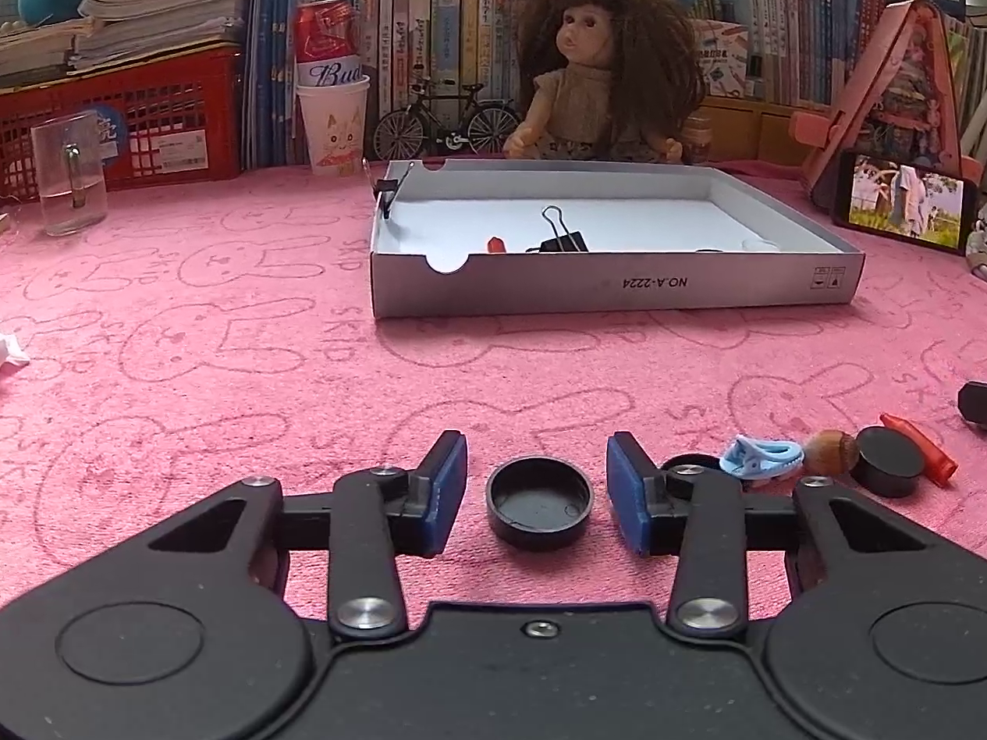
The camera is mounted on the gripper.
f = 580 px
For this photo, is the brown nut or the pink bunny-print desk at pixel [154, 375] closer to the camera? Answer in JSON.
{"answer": "brown nut"}
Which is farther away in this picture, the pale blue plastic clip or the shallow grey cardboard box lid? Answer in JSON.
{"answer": "shallow grey cardboard box lid"}
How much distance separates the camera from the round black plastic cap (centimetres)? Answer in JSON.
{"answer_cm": 18.1}
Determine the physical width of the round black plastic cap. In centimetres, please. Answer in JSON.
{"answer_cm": 3.3}
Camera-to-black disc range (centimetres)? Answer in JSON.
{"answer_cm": 18.9}
